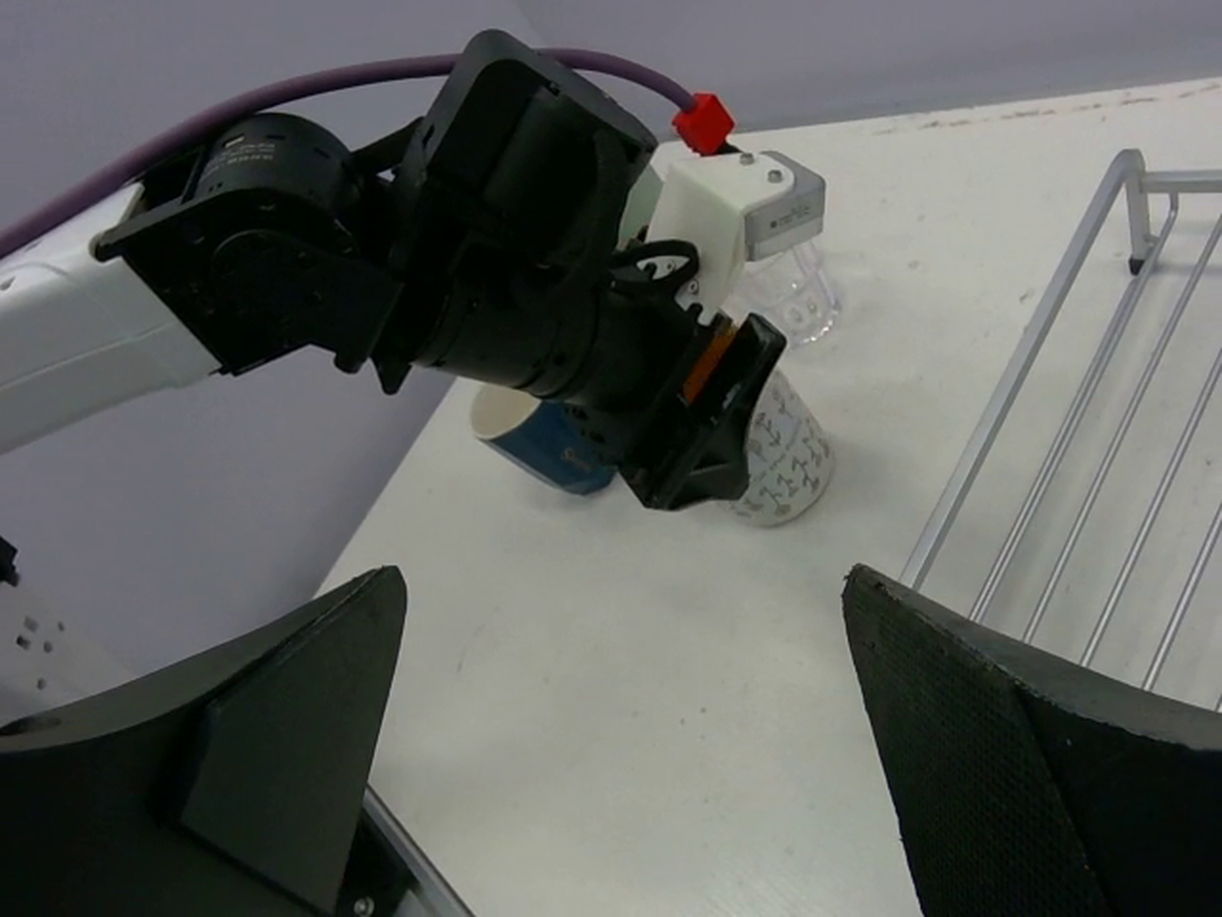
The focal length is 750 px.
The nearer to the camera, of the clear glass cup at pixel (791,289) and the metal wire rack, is the metal wire rack.
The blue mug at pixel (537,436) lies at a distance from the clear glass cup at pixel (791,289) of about 8 inches.
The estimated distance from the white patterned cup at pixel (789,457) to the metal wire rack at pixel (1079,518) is 6 inches.
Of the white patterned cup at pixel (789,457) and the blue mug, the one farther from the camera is the blue mug.
